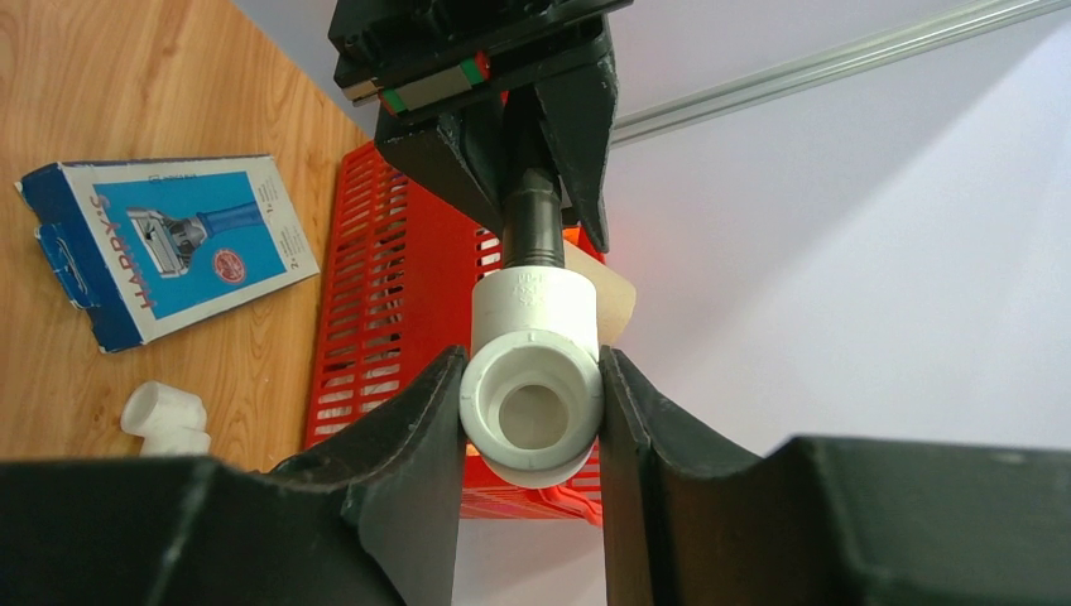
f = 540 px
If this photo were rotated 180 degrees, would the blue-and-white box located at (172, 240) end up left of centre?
no
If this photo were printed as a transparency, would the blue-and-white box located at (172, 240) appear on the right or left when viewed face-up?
left
